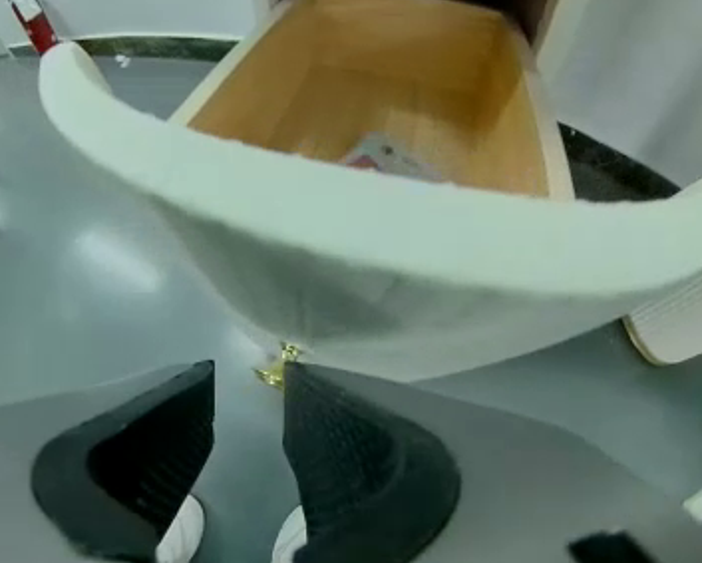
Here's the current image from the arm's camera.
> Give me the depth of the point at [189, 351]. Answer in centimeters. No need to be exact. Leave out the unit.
48
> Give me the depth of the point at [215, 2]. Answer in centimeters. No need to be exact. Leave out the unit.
58
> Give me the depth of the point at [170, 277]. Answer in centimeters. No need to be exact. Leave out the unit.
52
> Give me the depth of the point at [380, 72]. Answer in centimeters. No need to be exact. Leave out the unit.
33
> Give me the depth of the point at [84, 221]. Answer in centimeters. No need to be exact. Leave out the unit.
53
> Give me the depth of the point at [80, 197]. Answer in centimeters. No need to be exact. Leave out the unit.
55
